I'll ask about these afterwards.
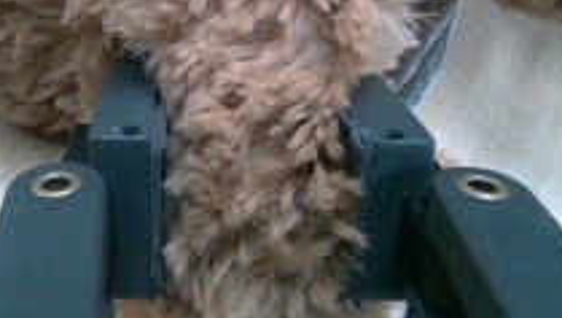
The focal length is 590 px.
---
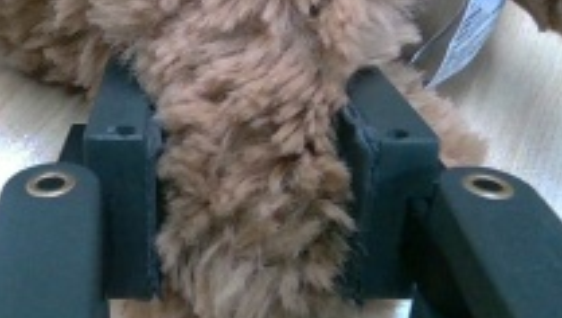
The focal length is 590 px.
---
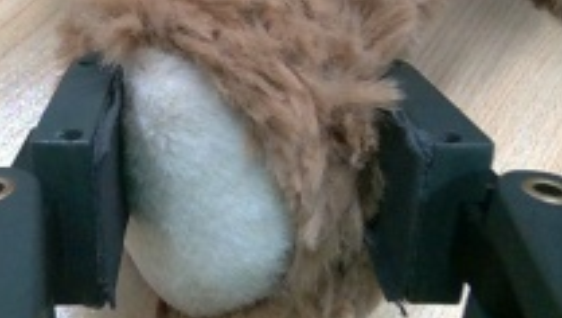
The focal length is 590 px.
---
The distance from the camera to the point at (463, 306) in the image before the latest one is 7.3 centimeters.
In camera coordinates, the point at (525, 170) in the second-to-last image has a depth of 17.6 centimeters.
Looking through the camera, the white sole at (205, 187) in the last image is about 8.3 centimeters away.
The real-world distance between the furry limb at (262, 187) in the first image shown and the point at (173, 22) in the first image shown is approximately 2.5 centimeters.
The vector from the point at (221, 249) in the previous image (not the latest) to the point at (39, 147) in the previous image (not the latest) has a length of 7.0 centimeters.
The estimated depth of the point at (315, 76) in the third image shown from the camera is 8.3 centimeters.
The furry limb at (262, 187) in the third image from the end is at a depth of 7.8 centimeters.
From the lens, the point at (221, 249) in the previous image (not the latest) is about 8.2 centimeters away.
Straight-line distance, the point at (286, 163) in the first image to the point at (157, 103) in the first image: 2.0 centimeters.
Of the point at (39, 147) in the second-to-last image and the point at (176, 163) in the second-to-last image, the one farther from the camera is the point at (39, 147) in the second-to-last image.
